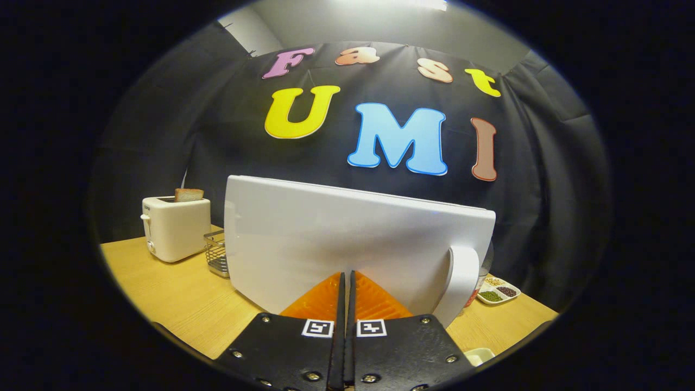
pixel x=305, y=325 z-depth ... 6.3cm
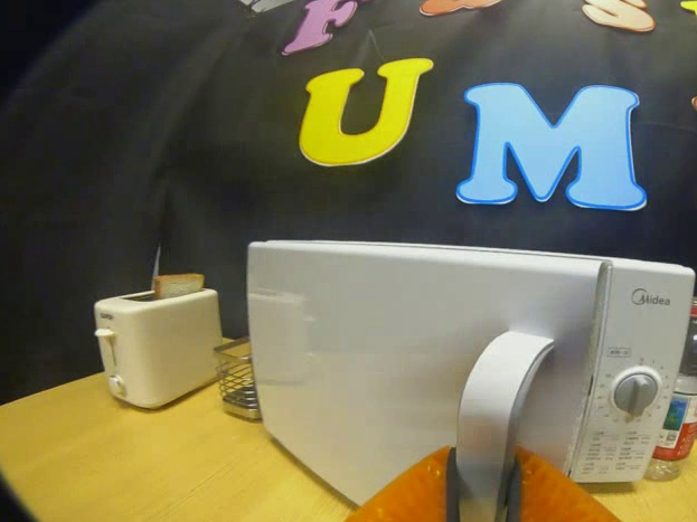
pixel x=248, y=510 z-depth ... 25.4cm
